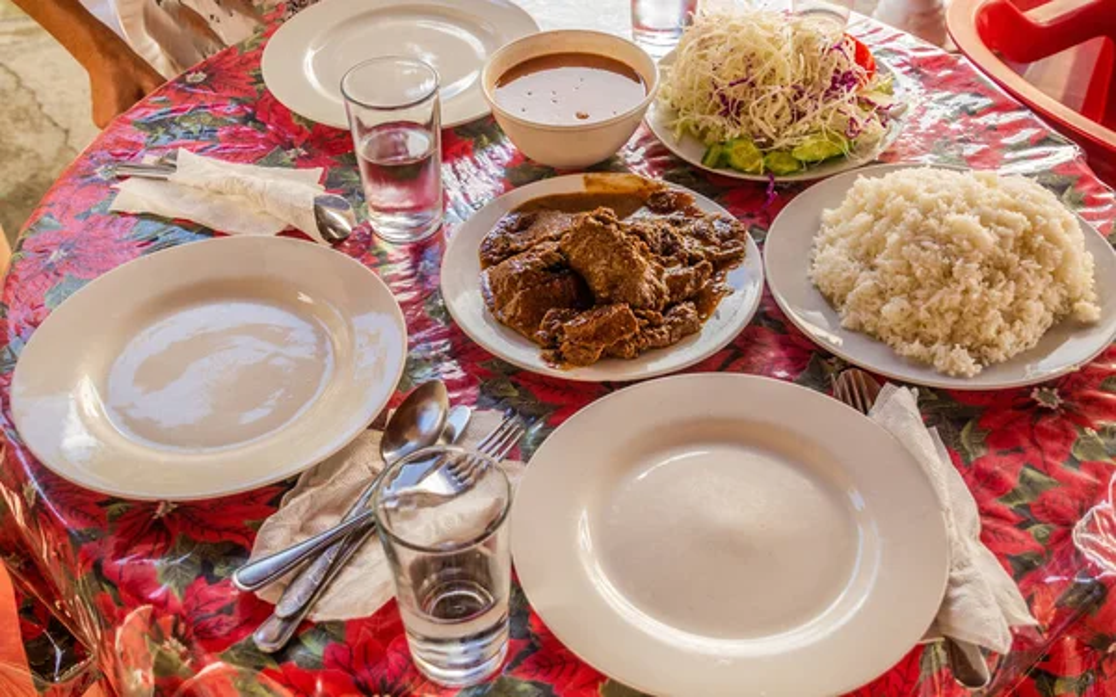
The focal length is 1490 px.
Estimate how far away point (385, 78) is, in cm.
117.5
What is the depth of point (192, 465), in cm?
92.6
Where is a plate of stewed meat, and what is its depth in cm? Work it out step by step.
Position in the image: (601, 277)
Edge pixels: (441, 277), (761, 277)
Size in pixels = 761 - 441 = 320 px
Real size ≈ 22.4 cm
Depth = focal length · real size / size in pixels = 1490 · 22.4 / 320 = 104.3 cm
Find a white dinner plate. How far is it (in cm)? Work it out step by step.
Position in the image: (209, 368)
Edge pixels: (12, 413), (402, 320)
Size in pixels = √((402 - 12)² + (413 - 320)²) = 401 px
Real size ≈ 26.8 cm
Depth = focal length · real size / size in pixels = 1490 · 26.8 / 401 = 99.6 cm
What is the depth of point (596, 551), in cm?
87.9
